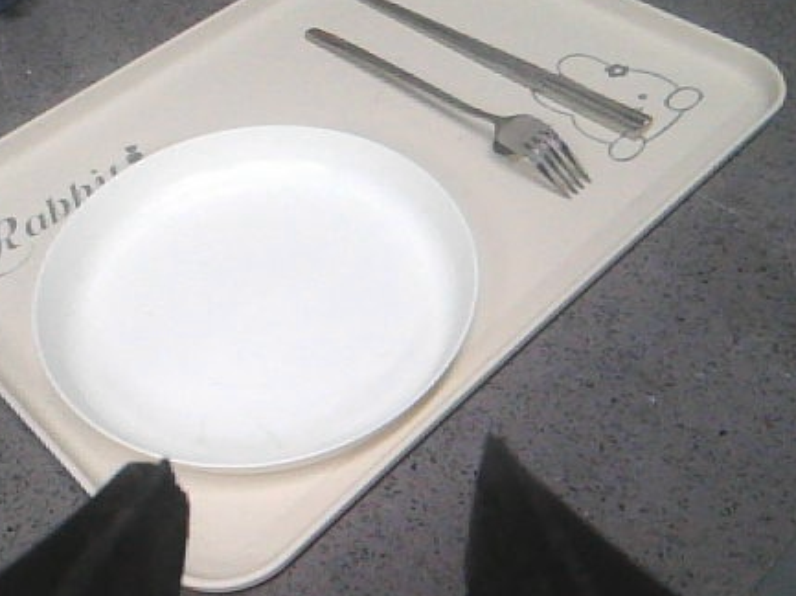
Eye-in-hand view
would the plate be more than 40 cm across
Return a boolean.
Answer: false
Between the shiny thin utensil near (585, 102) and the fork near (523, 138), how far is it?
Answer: Estimated: 4.6 cm.
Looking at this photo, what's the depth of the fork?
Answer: The depth is 43.6 cm.
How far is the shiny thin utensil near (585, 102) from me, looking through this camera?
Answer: Depth: 45.5 cm.
